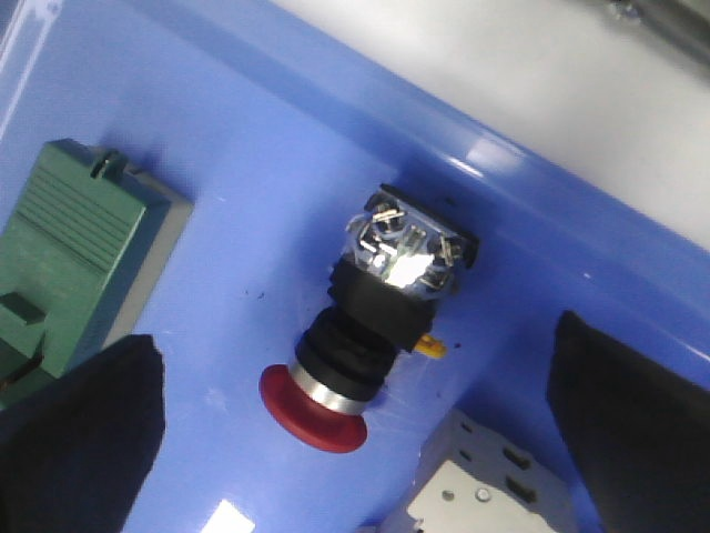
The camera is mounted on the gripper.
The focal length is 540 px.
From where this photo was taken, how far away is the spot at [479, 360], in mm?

The depth is 185 millimetres.

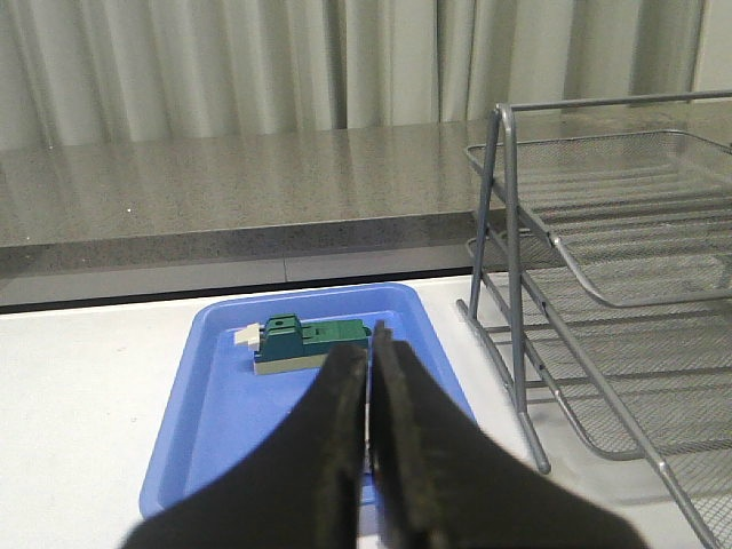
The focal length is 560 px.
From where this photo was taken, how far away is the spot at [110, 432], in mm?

The depth is 520 millimetres.

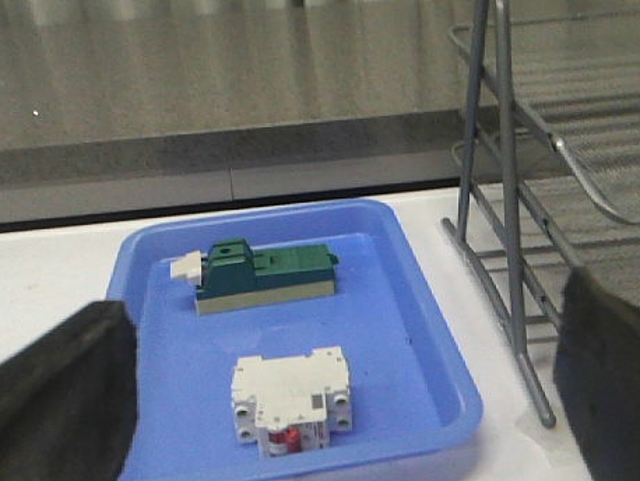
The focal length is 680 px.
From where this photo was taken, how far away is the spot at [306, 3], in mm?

The depth is 1246 millimetres.

